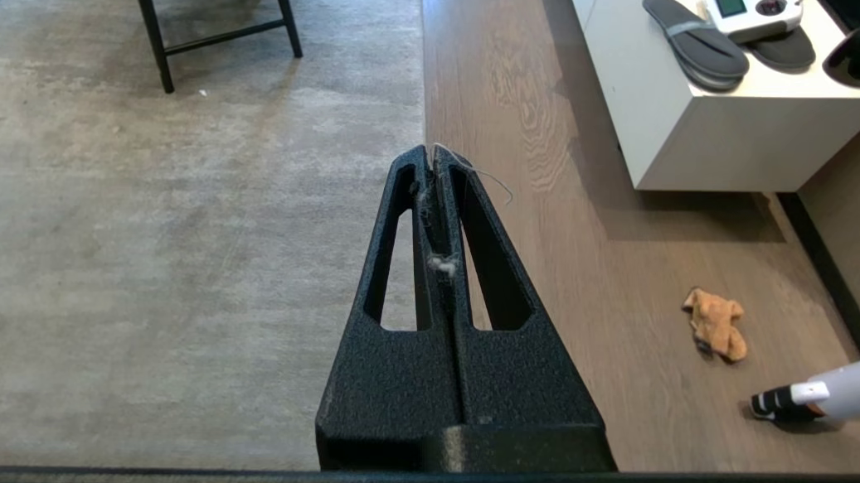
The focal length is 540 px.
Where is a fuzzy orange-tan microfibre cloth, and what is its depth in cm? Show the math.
Location: (716, 311)
Edges: (707, 350), (725, 299)
Size in pixels = sqrt((725 - 707)**2 + (350 - 299)**2) = 54 px
Real size ~ 11.3 cm
Distance = focal length * real size / size in pixels = 540 * 11.3 / 54 = 113.0 cm
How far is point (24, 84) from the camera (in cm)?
160.7
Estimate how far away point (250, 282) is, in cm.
121.2
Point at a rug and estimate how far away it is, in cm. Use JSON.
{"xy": [112, 228], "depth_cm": 129.8}
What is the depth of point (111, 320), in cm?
115.9
